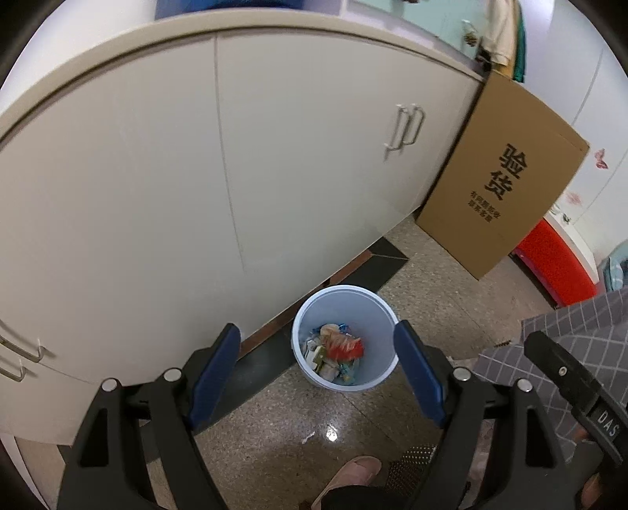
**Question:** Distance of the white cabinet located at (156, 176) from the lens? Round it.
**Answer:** 18 cm

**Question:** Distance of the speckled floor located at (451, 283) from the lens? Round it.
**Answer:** 94 cm

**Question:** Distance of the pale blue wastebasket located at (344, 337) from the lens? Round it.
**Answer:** 66 cm

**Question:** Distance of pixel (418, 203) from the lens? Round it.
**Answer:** 103 cm

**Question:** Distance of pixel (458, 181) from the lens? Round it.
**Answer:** 82 cm

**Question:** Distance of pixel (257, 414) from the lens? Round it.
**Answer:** 59 cm

